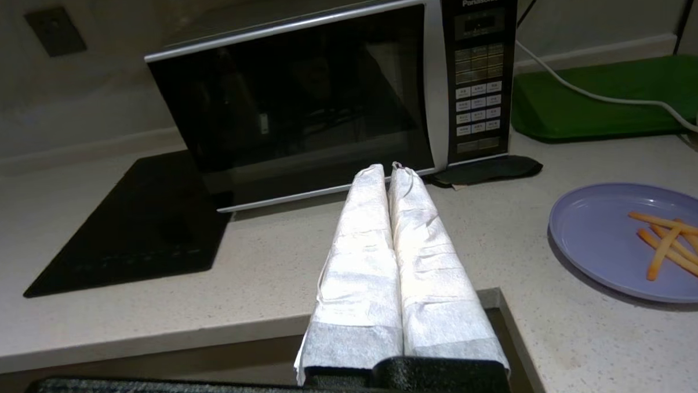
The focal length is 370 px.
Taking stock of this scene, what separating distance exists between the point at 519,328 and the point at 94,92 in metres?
1.023

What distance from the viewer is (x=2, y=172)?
1029 mm

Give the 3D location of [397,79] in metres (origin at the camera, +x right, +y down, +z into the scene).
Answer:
(0.067, -0.160, 0.514)

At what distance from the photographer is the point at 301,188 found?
0.611m

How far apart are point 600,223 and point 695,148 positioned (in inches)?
9.62

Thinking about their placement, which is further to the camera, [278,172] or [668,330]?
[278,172]

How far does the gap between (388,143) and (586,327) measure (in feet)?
1.123

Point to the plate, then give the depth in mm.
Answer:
(602, 238), 461 mm

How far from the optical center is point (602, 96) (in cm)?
68.8

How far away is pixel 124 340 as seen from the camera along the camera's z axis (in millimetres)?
478

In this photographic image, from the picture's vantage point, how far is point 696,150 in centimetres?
55.9

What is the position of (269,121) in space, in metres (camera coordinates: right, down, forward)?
(-0.116, -0.109, 0.542)

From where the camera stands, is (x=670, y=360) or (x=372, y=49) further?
(x=372, y=49)

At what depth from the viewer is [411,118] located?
0.548 m

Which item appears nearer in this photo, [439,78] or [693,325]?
[693,325]

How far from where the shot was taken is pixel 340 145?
1.870 ft

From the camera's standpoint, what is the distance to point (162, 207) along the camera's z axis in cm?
71.9

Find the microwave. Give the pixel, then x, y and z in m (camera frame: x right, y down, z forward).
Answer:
[335, 76], at (-0.019, -0.163, 0.509)

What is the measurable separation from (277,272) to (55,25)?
2.564 ft
